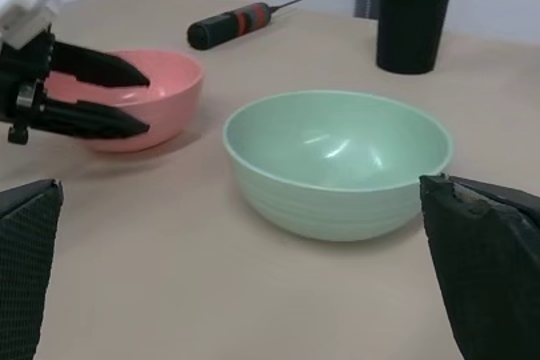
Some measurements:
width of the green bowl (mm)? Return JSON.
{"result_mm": 114}
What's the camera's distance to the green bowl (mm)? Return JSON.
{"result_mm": 350}
